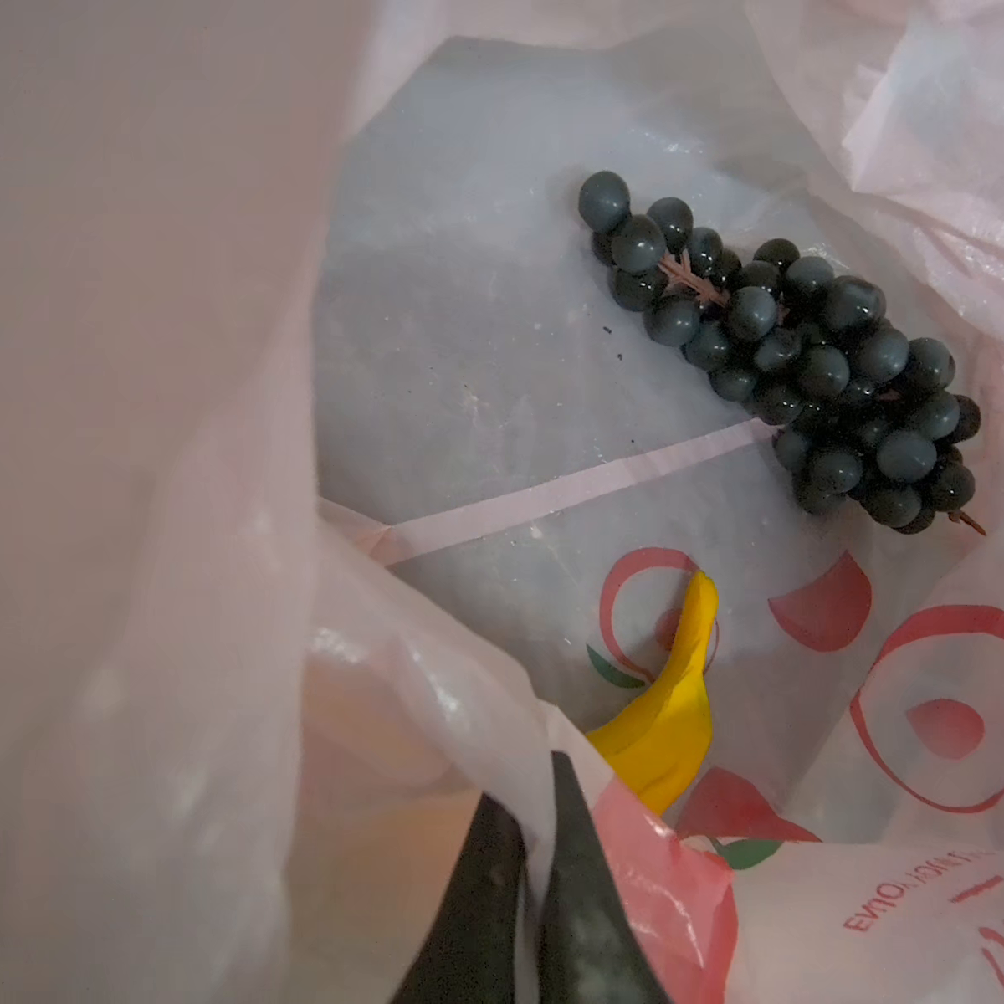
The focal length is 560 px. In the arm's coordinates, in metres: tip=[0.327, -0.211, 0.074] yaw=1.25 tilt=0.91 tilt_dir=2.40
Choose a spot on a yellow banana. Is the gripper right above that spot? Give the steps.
Yellow banana: at (651, 744)
Spot straight below the gripper: (407, 773)
Offset right in the image ≈ 0.070 m
Offset up in the image ≈ 0.004 m
Image right, in the arm's axes = (cos(yaw), sin(yaw)) = (cos(1.25), sin(1.25)) = (0.315, 0.949)
Image up, in the arm's axes = (-sin(yaw), cos(yaw)) = (-0.949, 0.315)
Move = offset right · image right + offset up · image up = 0.070 · (0.315, 0.949) + 0.004 · (-0.949, 0.315) = (0.018, 0.068) m
Goal = tip + move = (0.327, -0.211) + (0.018, 0.068) = (0.345, -0.143) m
Distance to move = √(0.018² + 0.068²) = 0.070 m
Lined up (within 0.02 m)? 0.070 ≥ 0.02, so no
